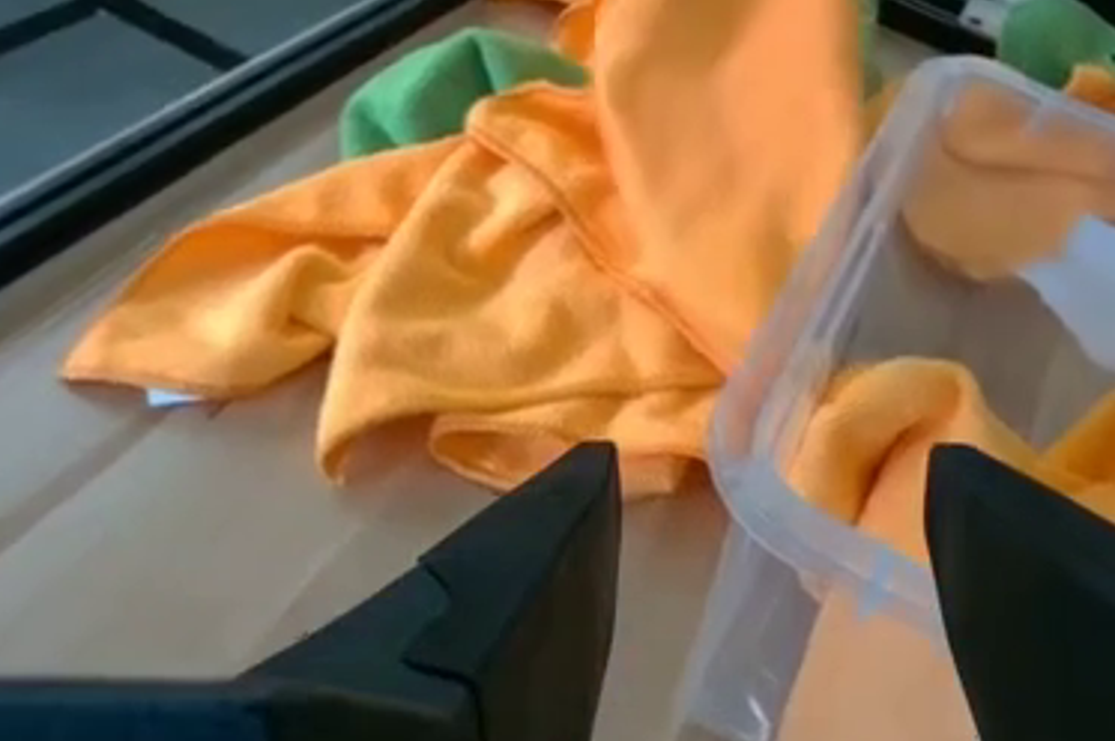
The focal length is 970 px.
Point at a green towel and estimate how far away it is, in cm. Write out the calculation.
Position in the image: (408, 106)
Opposite edges: (343, 126), (547, 48)
Size in the image = √((547 − 343)² + (126 − 48)²) = 218 px
Real size ≈ 10.8 cm
Distance from the camera = focal length × real size ÷ size in the image = 970 × 10.8 ÷ 218 = 48.1 cm
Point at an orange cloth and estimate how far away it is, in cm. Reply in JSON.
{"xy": [527, 270], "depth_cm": 41.5}
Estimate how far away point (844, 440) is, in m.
0.324
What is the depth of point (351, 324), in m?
0.376
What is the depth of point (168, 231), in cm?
42.7
